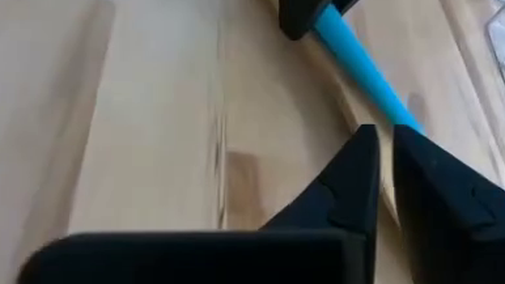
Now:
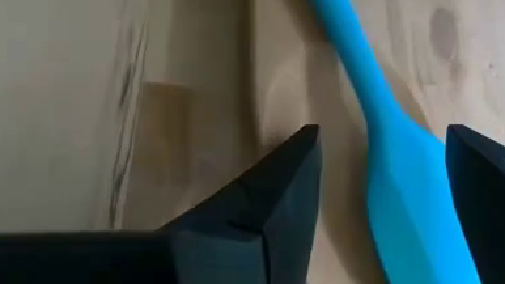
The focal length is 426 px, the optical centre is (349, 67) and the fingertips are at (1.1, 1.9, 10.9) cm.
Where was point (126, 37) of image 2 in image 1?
[213, 122]
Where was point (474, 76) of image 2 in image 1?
[443, 141]
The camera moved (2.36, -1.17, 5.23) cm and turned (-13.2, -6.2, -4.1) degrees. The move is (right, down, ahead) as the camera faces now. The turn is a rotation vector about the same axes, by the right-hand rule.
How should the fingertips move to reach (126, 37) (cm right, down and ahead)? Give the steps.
Same point in image 1: (213, 122)
Lens distortion: small
With the camera's turn undone = (213, 122) rotated by (13.2, 6.2, 4.1) degrees = (263, 15)
Shift in x = 263 - 126 = 137 px
Pixels from centre = 263 - 349 = -86 px
Depth = (focal length * move right - pixels from centre * move ahead) / shift = (426 * 2.36 - (-86) * 5.23) / 137 = (1005.36 - (-449.78)) / 137 = 1455.14 / 137 = 10.6 cm
Right of the camera = (x - centre x) * depth / focal length = (126 - 349) * 10.6 / 426 = -5.5 cm
Down from the camera = (y - centre y) * depth / focal length = (37 - 67) * 10.6 / 426 = -0.7 cm
Offset = (right, down, depth) - fingertips = (-5.5, -0.7, 10.6) - (1.1, 1.9, 10.9) = (-6.6, -2.6, -0.3) cm
Between the fingers? no
